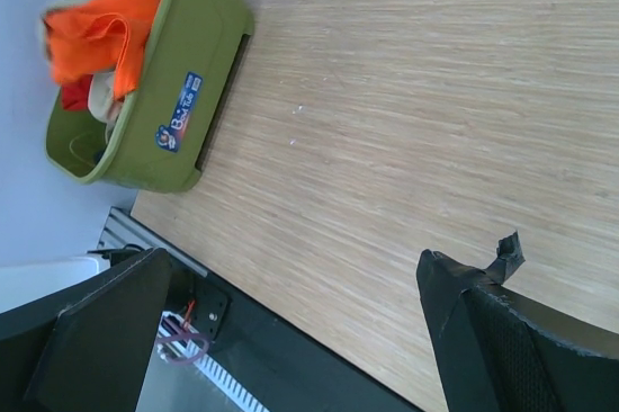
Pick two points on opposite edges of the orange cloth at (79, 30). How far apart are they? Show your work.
True span ≈ 13.5 cm
Edge pixels: (45, 22), (143, 47)
Span in pixels = √((143 - 45)² + (47 - 22)²) = 101 px
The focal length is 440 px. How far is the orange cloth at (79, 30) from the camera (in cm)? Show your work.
Distance from the camera = focal length × true span / span in pixels = 440 × 13.5 / 101 = 58.8 cm
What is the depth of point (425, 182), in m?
0.473
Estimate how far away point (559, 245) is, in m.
0.382
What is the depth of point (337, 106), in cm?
57.3
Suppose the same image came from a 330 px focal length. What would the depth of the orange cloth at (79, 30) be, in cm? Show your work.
Distance from the camera = focal length × true span / span in pixels = 330 × 13.5 / 101 = 44.1 cm
